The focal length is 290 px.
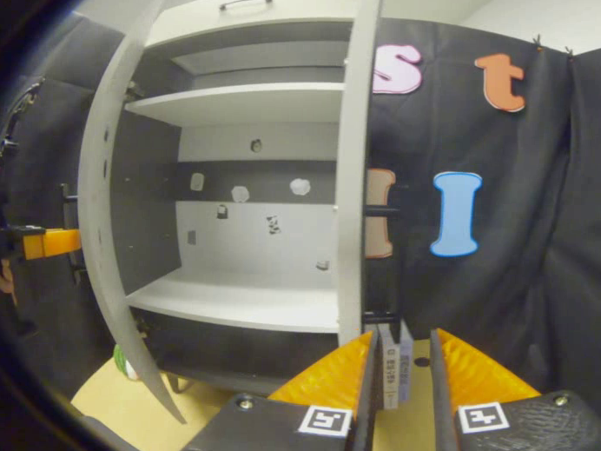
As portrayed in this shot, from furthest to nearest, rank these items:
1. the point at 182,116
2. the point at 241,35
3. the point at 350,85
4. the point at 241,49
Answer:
the point at 182,116
the point at 241,49
the point at 241,35
the point at 350,85

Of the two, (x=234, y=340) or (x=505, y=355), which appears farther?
(x=505, y=355)

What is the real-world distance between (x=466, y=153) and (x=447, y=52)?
386mm

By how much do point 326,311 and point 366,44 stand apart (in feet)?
1.716

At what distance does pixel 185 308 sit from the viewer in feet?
1.682

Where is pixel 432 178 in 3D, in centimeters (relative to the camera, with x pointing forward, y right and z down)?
(71.5, 37.2, -15.5)

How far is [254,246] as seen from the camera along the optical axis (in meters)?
0.682

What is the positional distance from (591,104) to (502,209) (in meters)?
0.540

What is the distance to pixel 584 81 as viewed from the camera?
426mm

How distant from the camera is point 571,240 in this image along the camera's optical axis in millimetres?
559

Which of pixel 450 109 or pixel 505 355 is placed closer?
pixel 450 109

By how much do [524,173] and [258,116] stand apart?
0.778 m

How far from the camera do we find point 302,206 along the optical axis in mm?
645

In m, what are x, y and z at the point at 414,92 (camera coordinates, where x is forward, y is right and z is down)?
(0.668, 0.298, -0.441)

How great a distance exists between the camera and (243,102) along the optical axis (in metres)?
0.425

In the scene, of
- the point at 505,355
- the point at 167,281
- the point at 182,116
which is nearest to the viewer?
the point at 182,116

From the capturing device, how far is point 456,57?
2.004ft

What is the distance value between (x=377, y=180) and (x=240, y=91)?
48.8 centimetres

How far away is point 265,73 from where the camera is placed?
1.838ft

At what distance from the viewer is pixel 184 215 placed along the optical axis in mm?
677

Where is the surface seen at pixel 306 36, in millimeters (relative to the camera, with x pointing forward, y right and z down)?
(380, -27, -362)

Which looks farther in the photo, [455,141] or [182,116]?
[455,141]

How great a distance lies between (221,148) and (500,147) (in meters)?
0.789
